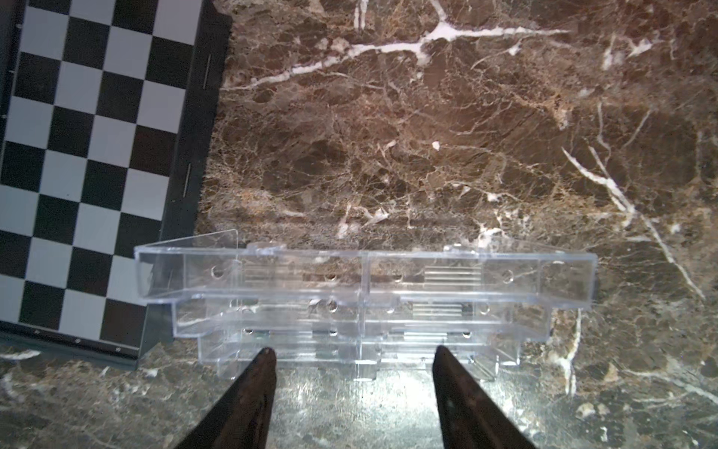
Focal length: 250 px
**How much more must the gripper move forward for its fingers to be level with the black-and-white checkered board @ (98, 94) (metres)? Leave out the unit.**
0.119

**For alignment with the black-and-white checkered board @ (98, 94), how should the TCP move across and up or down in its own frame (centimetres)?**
left 16.7; up 8.1

